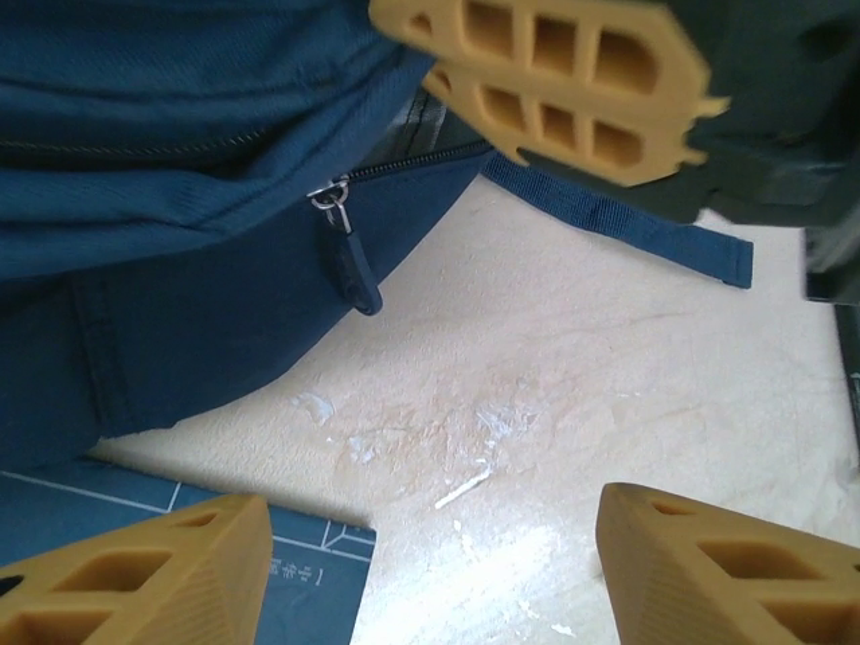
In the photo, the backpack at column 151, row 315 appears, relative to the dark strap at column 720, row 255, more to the left.
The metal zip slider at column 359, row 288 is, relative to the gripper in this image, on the left.
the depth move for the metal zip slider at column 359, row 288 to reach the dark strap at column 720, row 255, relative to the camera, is farther
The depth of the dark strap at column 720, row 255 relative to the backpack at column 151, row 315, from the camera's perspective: farther.
